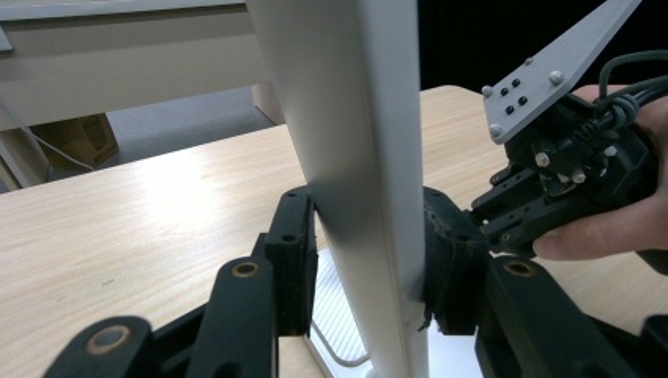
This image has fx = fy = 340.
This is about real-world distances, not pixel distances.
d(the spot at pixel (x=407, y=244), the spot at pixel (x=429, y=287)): 2 centimetres
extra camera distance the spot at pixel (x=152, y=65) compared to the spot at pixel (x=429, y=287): 132 centimetres
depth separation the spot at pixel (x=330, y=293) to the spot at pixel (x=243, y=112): 200 centimetres
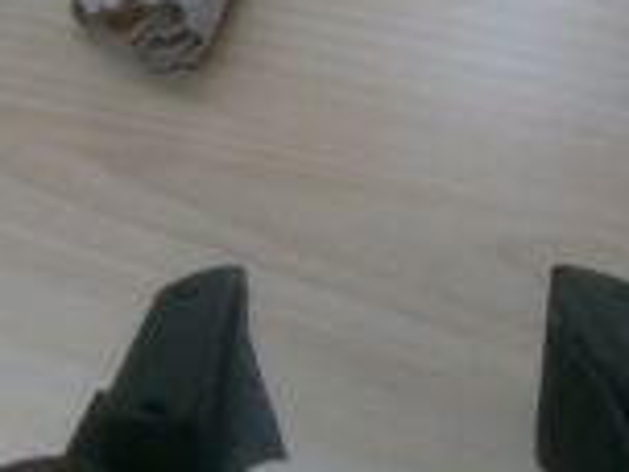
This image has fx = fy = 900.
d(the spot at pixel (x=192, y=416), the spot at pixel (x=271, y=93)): 15 centimetres
